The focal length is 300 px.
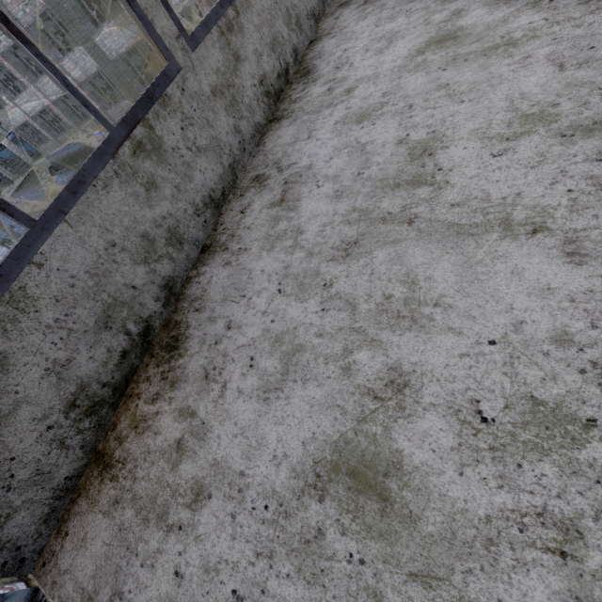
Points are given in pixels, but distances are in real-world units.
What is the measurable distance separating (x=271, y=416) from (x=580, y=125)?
1983 millimetres

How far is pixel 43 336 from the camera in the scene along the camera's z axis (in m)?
1.52

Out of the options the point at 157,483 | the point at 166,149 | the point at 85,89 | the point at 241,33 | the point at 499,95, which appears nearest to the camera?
the point at 157,483

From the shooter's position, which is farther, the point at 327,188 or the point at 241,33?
the point at 241,33

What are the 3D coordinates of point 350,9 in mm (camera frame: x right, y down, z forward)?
(575, -3387, 3502)

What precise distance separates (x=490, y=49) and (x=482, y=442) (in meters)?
2.45

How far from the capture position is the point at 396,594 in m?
0.90

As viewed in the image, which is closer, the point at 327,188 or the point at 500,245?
the point at 500,245

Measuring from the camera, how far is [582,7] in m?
1.81

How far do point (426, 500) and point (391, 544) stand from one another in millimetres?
175

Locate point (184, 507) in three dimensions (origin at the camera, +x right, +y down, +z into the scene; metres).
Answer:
(-0.51, 0.91, 1.33)

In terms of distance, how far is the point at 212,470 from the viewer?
1.36m

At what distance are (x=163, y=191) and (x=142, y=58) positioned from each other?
39.4 meters

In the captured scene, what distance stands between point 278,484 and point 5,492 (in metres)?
1.33

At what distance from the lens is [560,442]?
0.91m

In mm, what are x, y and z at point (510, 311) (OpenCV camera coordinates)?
(799, 41, 1149)

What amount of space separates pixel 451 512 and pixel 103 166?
89.6 inches

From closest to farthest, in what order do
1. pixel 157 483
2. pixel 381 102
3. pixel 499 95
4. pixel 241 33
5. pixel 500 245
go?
pixel 500 245
pixel 157 483
pixel 499 95
pixel 381 102
pixel 241 33

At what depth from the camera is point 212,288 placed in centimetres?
203

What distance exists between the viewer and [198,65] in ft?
7.37

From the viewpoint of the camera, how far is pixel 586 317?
1035mm

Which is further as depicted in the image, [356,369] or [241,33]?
[241,33]

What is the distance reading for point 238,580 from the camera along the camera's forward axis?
110 centimetres
